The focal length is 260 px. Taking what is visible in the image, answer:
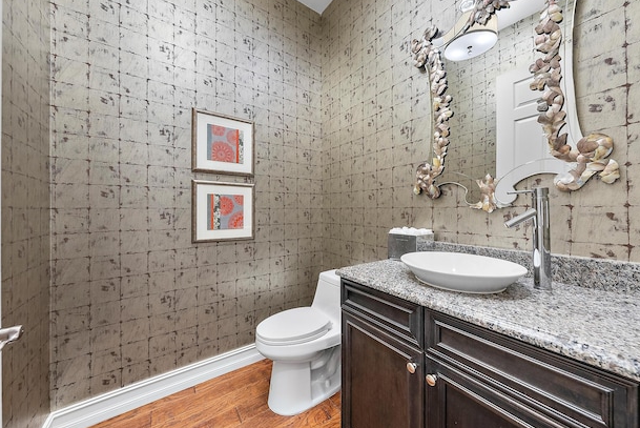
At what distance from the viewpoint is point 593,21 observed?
3.23 feet

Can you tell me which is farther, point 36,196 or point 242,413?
point 242,413

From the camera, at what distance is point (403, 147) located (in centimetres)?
170

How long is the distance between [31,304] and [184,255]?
71 centimetres

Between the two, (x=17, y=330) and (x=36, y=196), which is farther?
(x=36, y=196)

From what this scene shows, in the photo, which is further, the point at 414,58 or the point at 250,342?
the point at 250,342

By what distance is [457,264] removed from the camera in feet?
4.00

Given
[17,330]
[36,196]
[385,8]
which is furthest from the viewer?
[385,8]

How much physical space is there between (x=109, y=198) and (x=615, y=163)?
2.34m

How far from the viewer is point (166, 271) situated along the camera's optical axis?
1.68 metres

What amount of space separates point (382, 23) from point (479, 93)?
94cm

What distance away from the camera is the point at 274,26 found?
2.11m

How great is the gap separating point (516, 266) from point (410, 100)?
3.70ft

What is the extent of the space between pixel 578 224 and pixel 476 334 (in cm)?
70

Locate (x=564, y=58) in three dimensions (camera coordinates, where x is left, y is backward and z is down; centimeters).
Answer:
(-97, -104, -62)

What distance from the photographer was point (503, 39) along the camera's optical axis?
1.22 m

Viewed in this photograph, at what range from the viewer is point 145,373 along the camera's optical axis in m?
1.61

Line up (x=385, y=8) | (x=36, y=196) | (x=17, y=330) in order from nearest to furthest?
1. (x=17, y=330)
2. (x=36, y=196)
3. (x=385, y=8)

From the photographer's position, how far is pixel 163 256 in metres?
1.66

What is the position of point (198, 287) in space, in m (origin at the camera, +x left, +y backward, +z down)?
(0.84, -1.79, 0.50)

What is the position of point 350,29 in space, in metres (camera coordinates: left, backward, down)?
(-0.24, -2.09, -1.48)

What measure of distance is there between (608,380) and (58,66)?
7.91 feet

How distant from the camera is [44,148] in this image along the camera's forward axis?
4.19 feet
